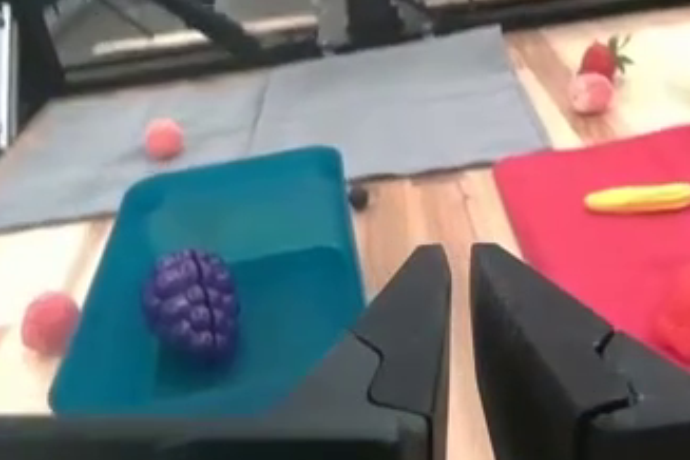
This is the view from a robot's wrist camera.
how far is the pink fruit at (55,313) off the gripper centerline, left or right (mm)? Number only. Use signs: + is right.
-194
How far apart sideways are the gripper tips and the shallow teal plastic container at (256,209), and in what direction (mm)? Number only. Count right as positive.
-94
Suppose you drive the end effector forward by 370 mm. Would you still come up short of the shallow teal plastic container at (256,209)?
No.
In the tool frame, what's the up-or-down component of the offset to the pink fruit at (55,313) from the tool axis (mm)? Number only. Use signs: + is up.
-156
